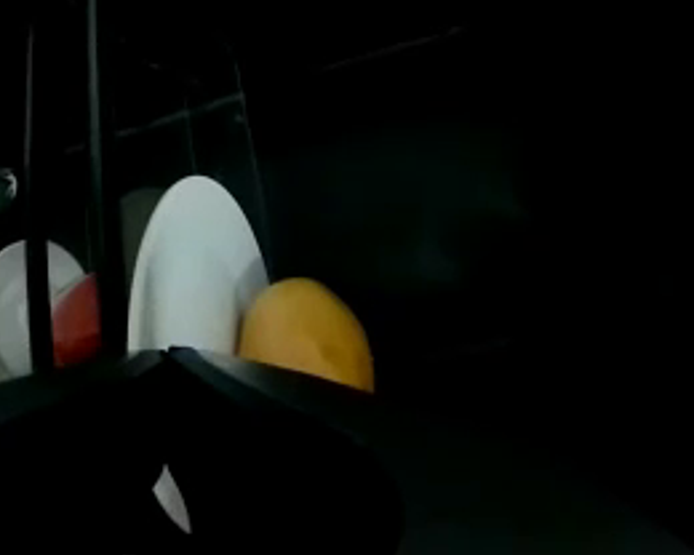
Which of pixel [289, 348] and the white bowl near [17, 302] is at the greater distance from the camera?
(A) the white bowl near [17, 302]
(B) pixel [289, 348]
A
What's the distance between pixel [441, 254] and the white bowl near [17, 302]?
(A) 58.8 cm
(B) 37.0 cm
B
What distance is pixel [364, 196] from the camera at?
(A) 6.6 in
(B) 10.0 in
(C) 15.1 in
C
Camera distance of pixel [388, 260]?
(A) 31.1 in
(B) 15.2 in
B
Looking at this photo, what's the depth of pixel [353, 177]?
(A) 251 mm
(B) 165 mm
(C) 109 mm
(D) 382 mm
D
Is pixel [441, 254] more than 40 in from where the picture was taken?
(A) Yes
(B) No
B
